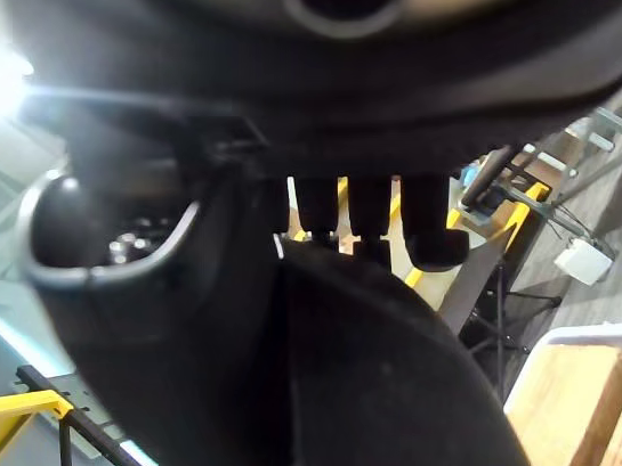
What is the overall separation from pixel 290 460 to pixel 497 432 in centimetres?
4.1

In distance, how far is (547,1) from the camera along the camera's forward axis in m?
0.04

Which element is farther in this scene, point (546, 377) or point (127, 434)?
point (546, 377)

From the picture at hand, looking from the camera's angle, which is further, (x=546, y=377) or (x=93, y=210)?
(x=546, y=377)

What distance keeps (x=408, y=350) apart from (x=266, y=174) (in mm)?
41

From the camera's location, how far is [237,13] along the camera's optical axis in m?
0.04

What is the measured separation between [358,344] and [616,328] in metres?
0.52

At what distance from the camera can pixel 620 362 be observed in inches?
14.04

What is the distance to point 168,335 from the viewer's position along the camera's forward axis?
5.3 cm

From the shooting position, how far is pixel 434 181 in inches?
4.37

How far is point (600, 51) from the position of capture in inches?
1.85

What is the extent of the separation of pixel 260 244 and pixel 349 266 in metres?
0.02

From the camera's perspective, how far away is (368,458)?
47 mm

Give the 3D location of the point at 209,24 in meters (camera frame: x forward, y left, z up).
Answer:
(0.043, 0.012, 0.025)

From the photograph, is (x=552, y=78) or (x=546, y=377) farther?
(x=546, y=377)

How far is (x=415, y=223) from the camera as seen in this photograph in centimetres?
12.0

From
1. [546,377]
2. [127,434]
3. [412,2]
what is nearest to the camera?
[412,2]

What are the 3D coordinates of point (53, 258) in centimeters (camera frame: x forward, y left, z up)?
(5.5, 4.1, -0.4)

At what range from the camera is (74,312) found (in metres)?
0.05

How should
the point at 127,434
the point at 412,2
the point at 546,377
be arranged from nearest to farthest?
the point at 412,2
the point at 127,434
the point at 546,377

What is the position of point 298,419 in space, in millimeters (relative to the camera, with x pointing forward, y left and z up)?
(52, 2, -29)

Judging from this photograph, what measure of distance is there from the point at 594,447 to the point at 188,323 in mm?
449
